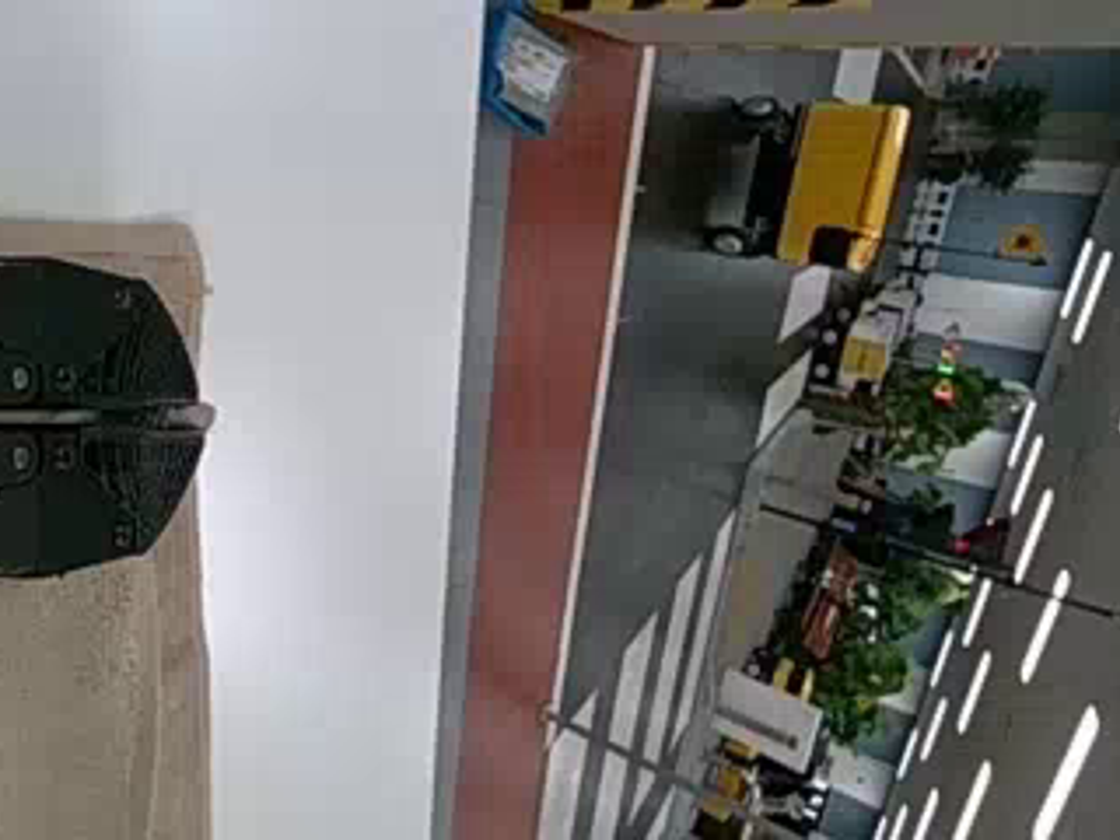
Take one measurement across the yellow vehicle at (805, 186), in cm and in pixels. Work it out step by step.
Real size ≈ 69.9 cm
Edges: (795, 260), (817, 104)
Size in pixels = √((817 - 795)² + (260 - 104)²) = 158 px
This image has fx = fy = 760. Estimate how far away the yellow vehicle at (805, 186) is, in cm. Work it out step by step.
Distance = focal length × real size / size in pixels = 760 × 69.9 / 158 = 336.2 cm
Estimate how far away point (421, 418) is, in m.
0.547
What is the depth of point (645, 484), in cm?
403.8
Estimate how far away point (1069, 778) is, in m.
5.207
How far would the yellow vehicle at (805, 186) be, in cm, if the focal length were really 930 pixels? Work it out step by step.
Distance = focal length × real size / size in pixels = 930 × 69.9 / 158 = 411.4 cm
